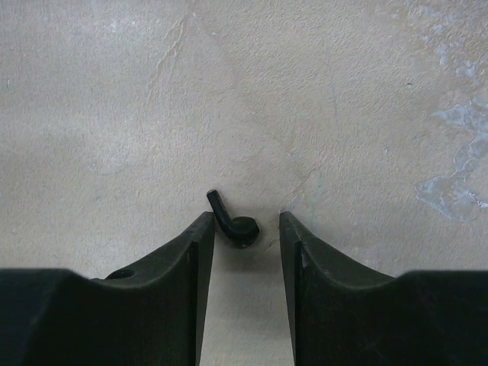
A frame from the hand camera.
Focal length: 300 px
The distance between the lens and the black earbud is 15 cm.
